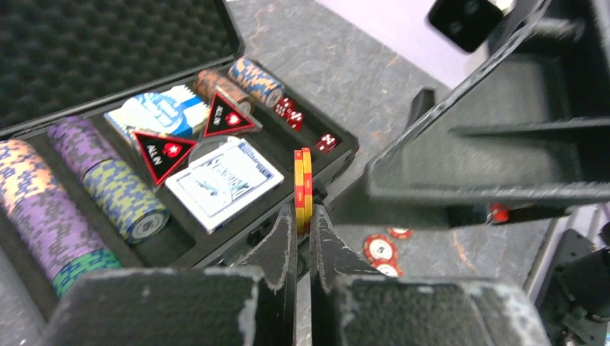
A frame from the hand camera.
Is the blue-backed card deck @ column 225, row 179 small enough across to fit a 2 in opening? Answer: nope
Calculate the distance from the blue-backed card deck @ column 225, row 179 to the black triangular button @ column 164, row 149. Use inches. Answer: 2.6
